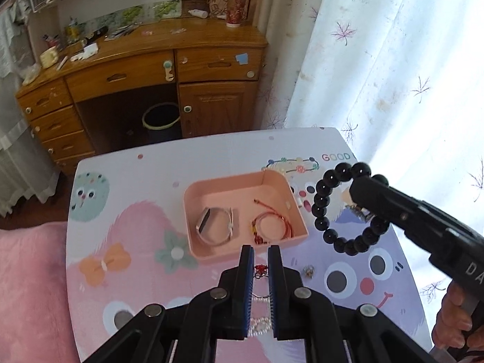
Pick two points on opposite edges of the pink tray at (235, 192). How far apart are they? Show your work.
Physical size ≈ 18.5 cm
Opposite edges: (186, 224), (296, 203)
Apparent size = √((296 - 186)² + (224 - 203)²) = 112 px
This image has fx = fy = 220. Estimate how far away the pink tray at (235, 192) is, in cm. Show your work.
Depth = focal length · physical size / apparent size = 220 · 18.5 / 112 = 36.3 cm
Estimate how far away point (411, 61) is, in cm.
26.1
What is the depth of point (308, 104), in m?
0.562
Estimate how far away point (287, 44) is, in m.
0.570
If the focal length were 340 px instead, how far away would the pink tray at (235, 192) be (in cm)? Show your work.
Depth = focal length · physical size / apparent size = 340 · 18.5 / 112 = 56.2 cm
